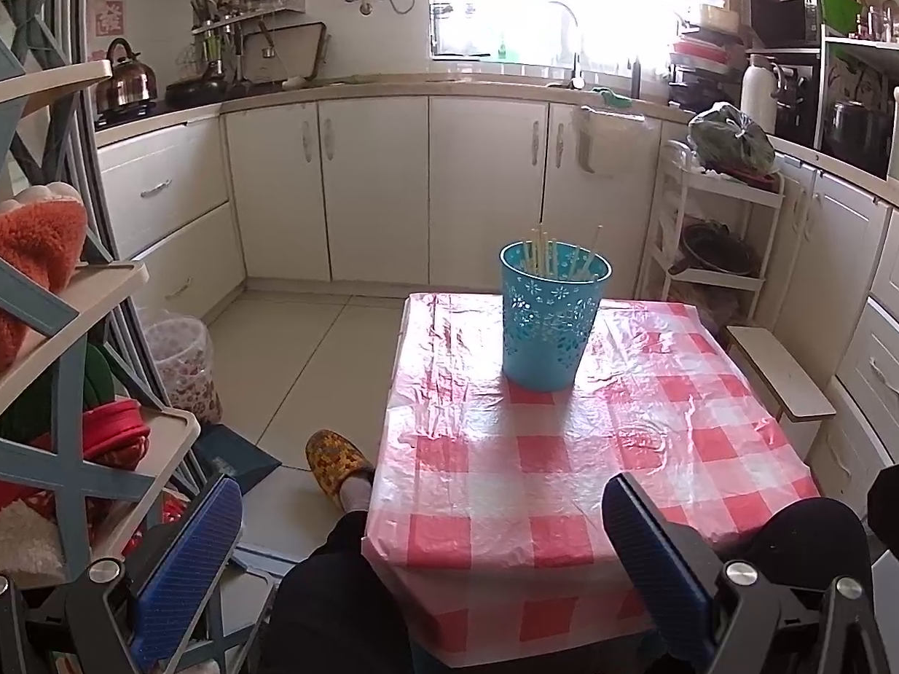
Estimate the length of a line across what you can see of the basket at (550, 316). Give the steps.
Actual size ≈ 11.0 cm
Edges: (502, 312), (591, 327)
Size in pixels = √((591 - 502)² + (327 - 312)²) = 90 px
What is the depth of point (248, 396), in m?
1.228
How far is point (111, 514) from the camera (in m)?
0.289
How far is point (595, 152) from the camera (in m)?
1.139
